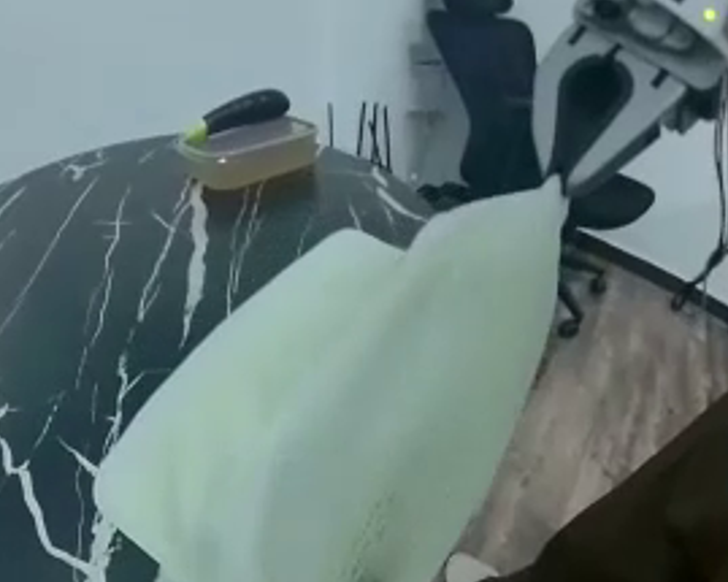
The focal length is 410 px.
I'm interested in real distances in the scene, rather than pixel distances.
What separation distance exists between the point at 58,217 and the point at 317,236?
341 mm

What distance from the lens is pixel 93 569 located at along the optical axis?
15.1 centimetres

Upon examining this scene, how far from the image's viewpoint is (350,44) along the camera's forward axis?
51.37 inches

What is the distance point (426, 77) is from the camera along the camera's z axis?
1.65 metres

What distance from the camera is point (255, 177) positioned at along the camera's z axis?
0.50 m

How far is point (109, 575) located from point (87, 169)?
0.62 m

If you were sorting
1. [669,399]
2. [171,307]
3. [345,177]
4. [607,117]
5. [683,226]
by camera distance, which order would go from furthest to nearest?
[683,226]
[669,399]
[345,177]
[171,307]
[607,117]

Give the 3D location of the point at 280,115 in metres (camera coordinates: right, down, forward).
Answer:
(-0.111, -0.246, 0.564)

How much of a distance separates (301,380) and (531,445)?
98.8cm

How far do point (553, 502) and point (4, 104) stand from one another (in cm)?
147.6

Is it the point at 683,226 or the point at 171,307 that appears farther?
the point at 683,226

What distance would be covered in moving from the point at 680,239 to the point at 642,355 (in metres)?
0.68

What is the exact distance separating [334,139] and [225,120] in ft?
3.20

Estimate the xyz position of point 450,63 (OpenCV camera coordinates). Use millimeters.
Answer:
(300, -796, 1408)

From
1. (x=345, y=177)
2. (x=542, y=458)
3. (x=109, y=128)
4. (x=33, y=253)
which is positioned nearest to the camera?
(x=33, y=253)

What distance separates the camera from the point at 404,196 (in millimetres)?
494

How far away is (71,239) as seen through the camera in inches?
15.95

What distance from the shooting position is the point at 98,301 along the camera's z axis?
1.049 feet

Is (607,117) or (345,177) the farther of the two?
(345,177)

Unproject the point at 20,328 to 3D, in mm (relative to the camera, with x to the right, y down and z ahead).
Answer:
(-299, 16, 291)

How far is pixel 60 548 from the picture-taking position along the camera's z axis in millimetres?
156

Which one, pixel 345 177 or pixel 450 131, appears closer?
pixel 345 177

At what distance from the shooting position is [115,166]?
574 millimetres
